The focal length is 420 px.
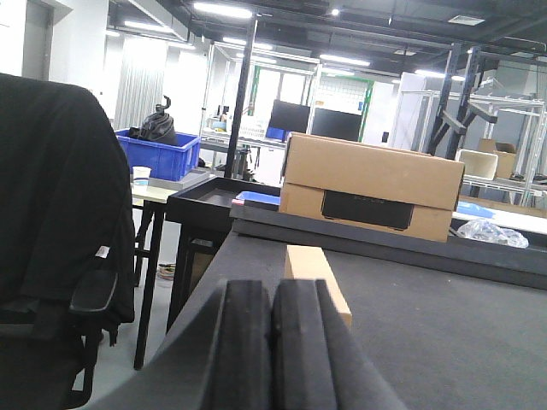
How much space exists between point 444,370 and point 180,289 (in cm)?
126.8

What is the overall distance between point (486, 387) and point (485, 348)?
5.44 inches

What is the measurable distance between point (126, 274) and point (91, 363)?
0.785 ft

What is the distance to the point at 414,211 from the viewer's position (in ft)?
3.851

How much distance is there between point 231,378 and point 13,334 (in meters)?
1.320

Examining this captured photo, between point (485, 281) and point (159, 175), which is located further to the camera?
point (159, 175)

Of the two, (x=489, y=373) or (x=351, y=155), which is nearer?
(x=489, y=373)

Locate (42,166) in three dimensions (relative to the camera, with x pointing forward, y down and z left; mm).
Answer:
(1100, -62, 583)

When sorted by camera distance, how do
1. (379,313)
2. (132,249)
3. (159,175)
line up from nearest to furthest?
(379,313) → (132,249) → (159,175)

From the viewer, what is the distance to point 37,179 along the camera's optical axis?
1.092 meters

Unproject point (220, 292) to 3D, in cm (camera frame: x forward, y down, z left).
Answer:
(10.1, 2.4, 1.1)

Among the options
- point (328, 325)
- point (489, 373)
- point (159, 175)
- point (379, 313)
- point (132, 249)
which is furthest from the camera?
point (159, 175)

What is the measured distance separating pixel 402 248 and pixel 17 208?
101.1cm

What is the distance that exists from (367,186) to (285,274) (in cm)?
60.7

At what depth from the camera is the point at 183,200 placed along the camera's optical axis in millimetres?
1651

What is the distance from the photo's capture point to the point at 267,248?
1110 mm

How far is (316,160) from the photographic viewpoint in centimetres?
115.1

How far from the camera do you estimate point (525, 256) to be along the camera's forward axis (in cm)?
113.0

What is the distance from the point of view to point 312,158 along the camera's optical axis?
3.775 feet

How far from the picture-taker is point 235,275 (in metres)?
0.902

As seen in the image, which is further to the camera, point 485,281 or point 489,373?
point 485,281

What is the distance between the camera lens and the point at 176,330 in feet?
1.997

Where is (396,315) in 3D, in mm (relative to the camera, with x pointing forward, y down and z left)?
(826, 243, -251)
